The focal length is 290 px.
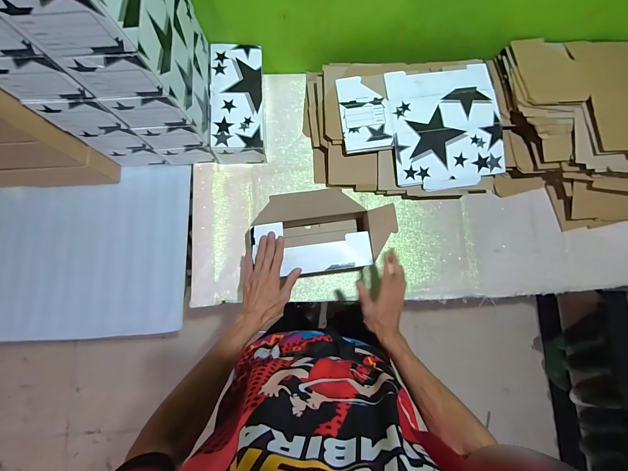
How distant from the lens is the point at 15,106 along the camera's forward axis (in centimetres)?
48.3

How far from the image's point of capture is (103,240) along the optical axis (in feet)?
2.44

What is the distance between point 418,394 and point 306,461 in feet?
1.01

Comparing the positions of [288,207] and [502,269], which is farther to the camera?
[502,269]

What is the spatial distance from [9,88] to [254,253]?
18.70 inches

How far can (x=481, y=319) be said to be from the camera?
4.923ft

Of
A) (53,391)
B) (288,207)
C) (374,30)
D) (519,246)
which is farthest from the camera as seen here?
(53,391)

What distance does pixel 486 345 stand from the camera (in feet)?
4.91

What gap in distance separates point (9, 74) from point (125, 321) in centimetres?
53.0

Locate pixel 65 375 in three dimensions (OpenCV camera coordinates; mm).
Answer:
(-1201, 678, 1417)

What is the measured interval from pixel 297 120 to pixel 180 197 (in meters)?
0.37

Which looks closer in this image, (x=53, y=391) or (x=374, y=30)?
(x=374, y=30)

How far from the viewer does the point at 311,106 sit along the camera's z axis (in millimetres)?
781

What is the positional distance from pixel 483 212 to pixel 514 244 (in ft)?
0.37

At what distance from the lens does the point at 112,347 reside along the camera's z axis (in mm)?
1433

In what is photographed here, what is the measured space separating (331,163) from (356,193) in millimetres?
102

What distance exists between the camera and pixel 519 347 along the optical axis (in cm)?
149.1

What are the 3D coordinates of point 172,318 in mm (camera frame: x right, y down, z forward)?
(-346, 204, 719)

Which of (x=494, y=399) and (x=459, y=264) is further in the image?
(x=494, y=399)

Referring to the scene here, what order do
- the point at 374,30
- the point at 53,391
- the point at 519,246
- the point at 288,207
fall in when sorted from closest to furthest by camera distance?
the point at 288,207 → the point at 374,30 → the point at 519,246 → the point at 53,391

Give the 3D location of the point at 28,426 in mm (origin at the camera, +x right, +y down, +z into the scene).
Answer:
(-1387, 925, 1424)

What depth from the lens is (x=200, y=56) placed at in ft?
2.15

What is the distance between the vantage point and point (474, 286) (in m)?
0.75
